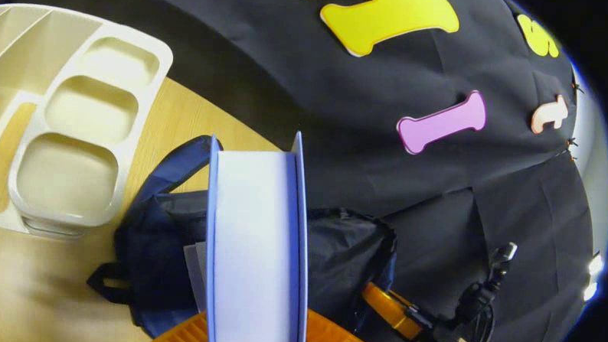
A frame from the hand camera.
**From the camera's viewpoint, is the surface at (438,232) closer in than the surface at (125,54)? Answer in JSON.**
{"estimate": false}

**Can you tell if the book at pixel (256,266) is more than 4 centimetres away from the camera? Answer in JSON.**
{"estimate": true}

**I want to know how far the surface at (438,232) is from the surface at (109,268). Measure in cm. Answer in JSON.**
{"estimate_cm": 87.7}

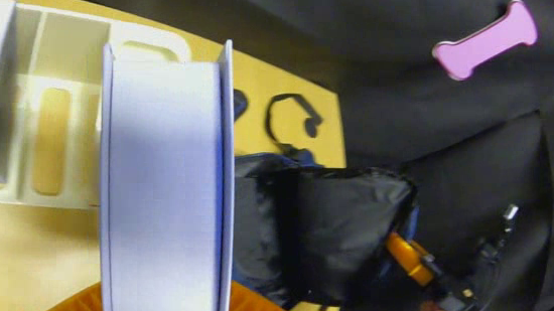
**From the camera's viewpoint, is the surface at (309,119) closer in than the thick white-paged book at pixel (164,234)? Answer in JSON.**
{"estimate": false}

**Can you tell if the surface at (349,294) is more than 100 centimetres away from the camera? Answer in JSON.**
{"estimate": false}

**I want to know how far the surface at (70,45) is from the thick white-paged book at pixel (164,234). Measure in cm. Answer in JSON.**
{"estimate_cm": 32.9}

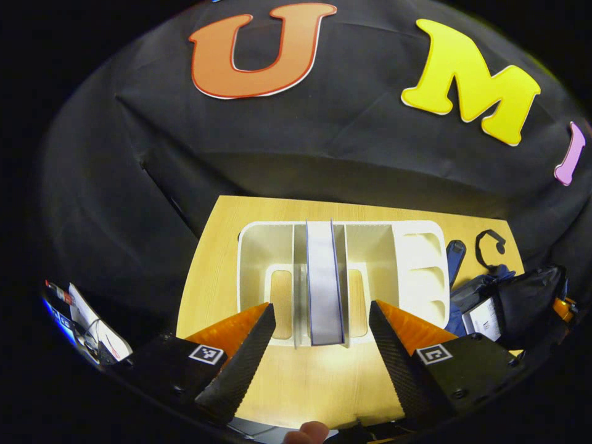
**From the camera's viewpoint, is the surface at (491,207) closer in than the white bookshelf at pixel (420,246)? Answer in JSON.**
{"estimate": false}

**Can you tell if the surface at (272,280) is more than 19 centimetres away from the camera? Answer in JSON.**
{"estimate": true}

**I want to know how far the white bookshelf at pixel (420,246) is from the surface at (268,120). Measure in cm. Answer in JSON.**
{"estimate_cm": 37.4}

